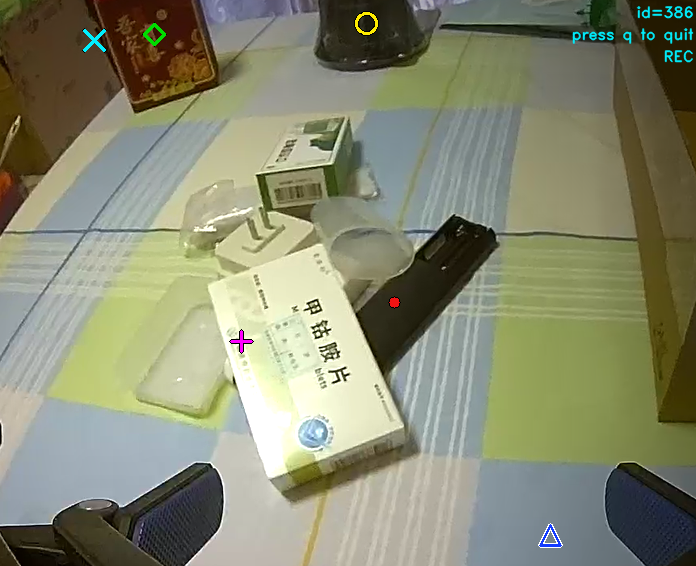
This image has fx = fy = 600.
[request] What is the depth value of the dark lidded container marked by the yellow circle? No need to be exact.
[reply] 60 cm
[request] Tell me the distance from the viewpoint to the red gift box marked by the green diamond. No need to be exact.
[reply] 60 cm
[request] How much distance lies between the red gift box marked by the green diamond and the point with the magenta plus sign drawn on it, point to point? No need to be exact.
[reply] 44 cm
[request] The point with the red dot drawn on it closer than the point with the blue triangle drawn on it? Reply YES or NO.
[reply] NO
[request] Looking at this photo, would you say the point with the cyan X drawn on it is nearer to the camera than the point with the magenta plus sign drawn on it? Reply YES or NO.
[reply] NO
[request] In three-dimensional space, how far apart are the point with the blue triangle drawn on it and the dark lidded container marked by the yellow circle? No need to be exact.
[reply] 53 cm
